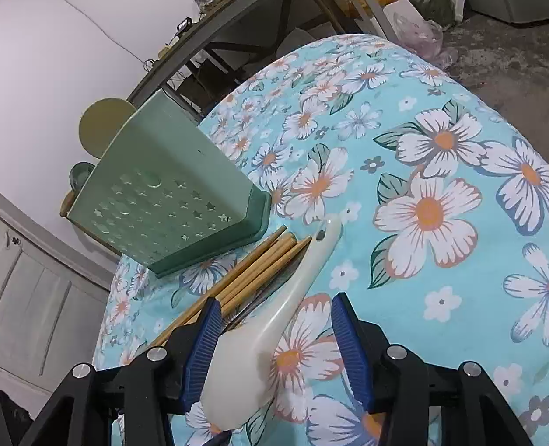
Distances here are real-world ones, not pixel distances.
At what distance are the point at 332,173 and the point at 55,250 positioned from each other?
1.709 metres

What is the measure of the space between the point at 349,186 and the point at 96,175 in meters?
0.206

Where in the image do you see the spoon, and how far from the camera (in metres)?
(277,319), 0.160 metres

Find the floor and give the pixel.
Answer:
[489, 57]

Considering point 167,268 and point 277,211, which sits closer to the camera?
point 277,211

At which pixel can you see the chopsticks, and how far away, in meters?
(251,271), 0.194 meters

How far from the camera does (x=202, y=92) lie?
154.1 cm

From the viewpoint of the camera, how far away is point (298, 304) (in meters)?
0.162

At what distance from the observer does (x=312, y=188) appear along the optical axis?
0.710 feet

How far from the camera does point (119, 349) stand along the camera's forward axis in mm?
281

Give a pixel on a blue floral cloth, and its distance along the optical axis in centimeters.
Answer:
(474, 219), 11.4 centimeters

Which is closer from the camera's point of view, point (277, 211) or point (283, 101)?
point (277, 211)

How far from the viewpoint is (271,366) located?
14.6cm

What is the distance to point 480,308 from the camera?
9.0 cm

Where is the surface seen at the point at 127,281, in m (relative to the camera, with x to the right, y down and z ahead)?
(-0.233, 0.090, 0.374)

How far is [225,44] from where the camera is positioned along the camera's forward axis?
1484mm

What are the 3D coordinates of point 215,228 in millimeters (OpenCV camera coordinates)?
(-52, 5, 233)

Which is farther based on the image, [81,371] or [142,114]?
[142,114]

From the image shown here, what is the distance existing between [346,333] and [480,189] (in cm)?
11.1

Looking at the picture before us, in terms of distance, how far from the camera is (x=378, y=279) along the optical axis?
0.135 m
